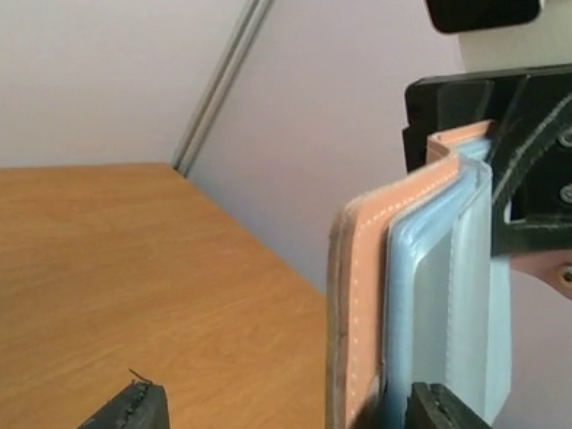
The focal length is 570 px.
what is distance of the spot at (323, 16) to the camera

approx. 0.858 metres

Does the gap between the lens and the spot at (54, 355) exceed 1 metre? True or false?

false

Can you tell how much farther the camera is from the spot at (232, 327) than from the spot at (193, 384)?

approx. 0.110 metres

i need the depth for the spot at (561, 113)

approx. 0.189 metres

